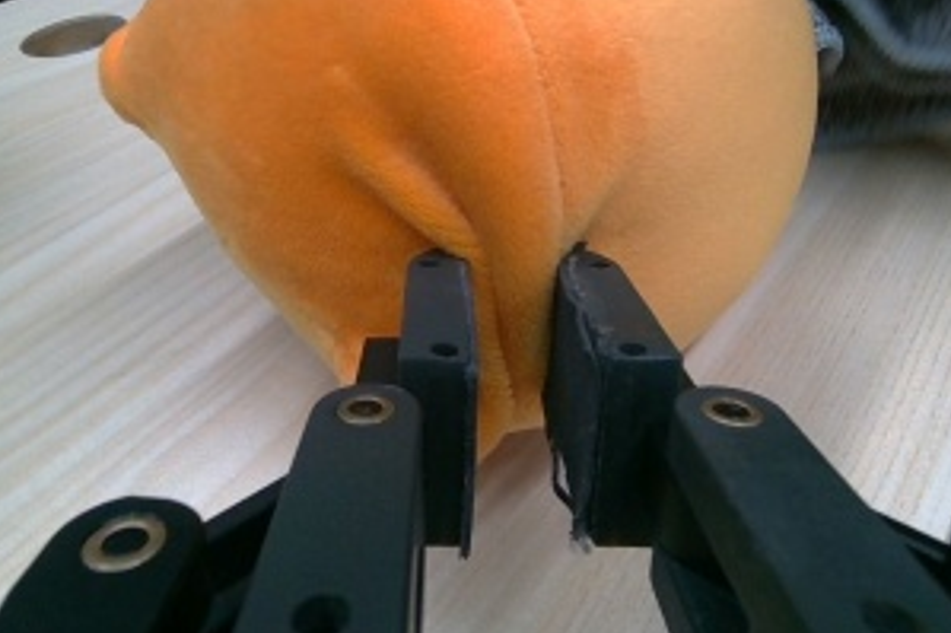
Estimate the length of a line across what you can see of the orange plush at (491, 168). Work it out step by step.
Real span ≈ 12.0 cm
Edges: (179, 168), (799, 168)
Span in the image = 799 - 179 = 620 px
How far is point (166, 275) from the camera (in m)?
0.194
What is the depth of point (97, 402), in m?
0.161
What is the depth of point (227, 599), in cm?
6.1
